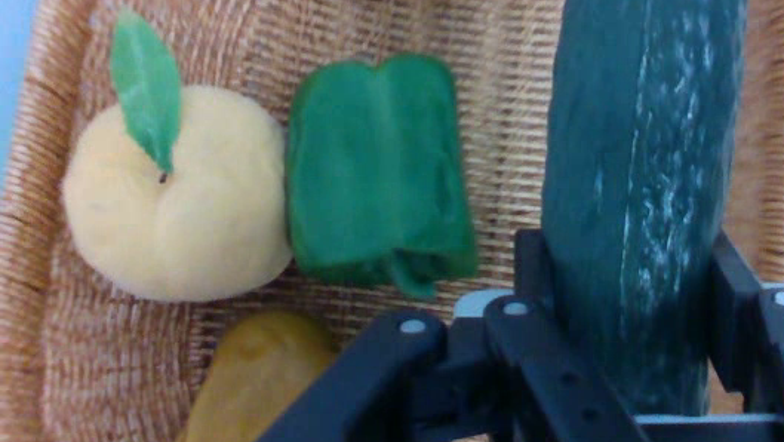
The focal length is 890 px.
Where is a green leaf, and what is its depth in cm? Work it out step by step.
Position in the image: (145, 80)
Opposite edges: (145, 21), (145, 152)
Apparent size = 152 - 21 = 131 px
Physical size ≈ 4.3 cm
Distance = focal length × physical size / apparent size = 890 × 4.3 / 131 = 29.2 cm
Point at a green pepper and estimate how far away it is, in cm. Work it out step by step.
Position in the image: (377, 199)
Opposite edges: (360, 62), (388, 283)
Apparent size = √((388 - 360)² + (283 - 62)²) = 223 px
Physical size ≈ 7.8 cm
Distance = focal length × physical size / apparent size = 890 × 7.8 / 223 = 31.1 cm
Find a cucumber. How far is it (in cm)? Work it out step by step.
Position in the image: (649, 54)
Opposite edges: (552, 101), (735, 120)
Apparent size = √((735 - 552)² + (120 - 101)²) = 184 px
Physical size ≈ 3.3 cm
Distance = focal length × physical size / apparent size = 890 × 3.3 / 184 = 16.0 cm
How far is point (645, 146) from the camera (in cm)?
15.4
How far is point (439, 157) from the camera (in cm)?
30.3
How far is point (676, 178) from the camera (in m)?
0.155
